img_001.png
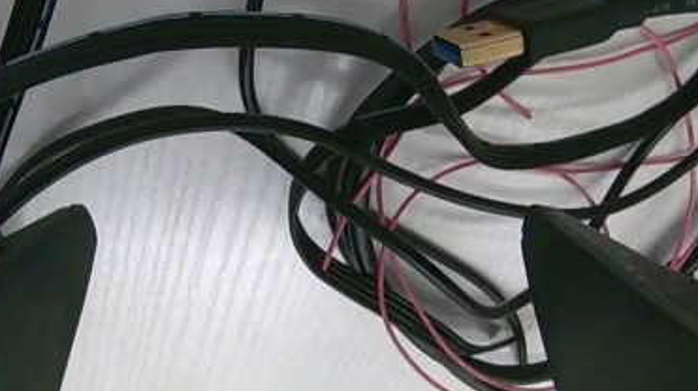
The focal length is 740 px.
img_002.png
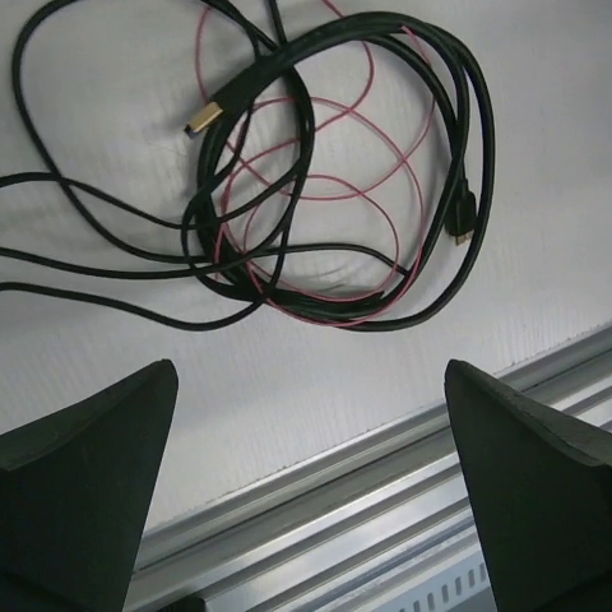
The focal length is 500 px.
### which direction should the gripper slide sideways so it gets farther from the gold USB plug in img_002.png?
Right.

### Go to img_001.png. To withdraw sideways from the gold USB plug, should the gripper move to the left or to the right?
Left.

